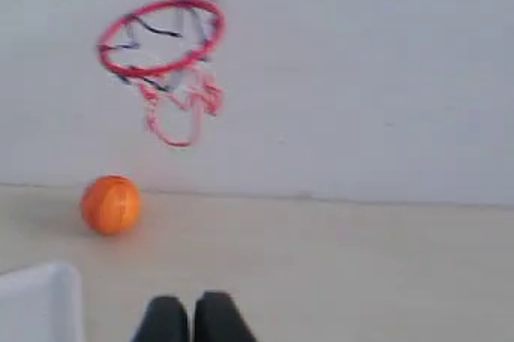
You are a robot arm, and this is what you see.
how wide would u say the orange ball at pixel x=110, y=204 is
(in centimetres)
It measures about 6.0 cm.

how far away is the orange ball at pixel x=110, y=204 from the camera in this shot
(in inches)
Close to 28.3 in.

